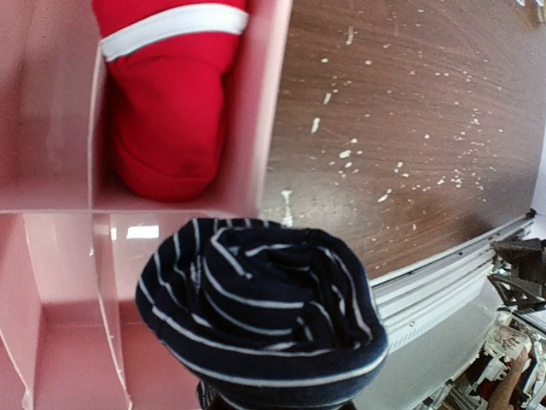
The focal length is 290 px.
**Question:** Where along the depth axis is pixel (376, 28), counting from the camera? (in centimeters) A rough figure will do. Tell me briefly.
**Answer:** Estimated at 20 centimetres.

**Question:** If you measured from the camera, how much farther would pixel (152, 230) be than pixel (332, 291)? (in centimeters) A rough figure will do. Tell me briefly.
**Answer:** 9 centimetres.

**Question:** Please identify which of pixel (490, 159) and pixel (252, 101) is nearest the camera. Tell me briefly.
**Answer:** That would be pixel (252, 101).

